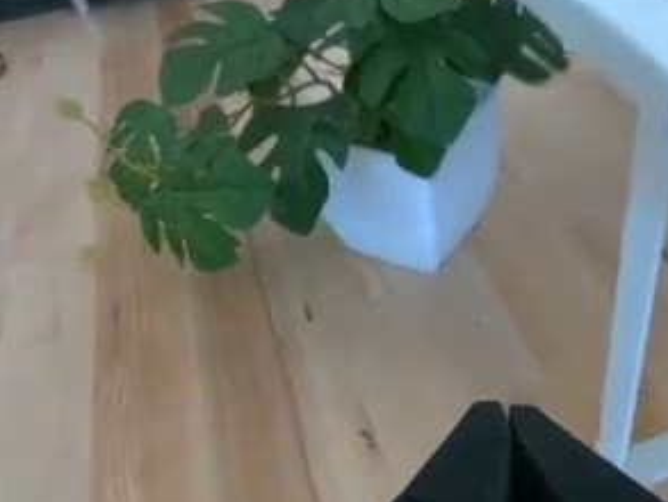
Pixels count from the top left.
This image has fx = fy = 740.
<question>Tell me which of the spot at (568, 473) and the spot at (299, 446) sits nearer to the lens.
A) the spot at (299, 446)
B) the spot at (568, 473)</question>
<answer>B</answer>
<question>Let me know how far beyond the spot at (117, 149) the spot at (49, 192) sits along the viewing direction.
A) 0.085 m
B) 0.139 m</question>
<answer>A</answer>
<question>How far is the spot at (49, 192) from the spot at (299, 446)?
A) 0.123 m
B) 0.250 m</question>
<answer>B</answer>
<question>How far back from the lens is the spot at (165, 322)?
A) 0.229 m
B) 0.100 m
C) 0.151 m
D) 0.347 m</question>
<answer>D</answer>
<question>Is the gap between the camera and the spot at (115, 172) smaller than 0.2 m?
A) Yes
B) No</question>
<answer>B</answer>
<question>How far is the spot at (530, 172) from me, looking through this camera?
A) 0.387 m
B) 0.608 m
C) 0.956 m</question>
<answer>A</answer>
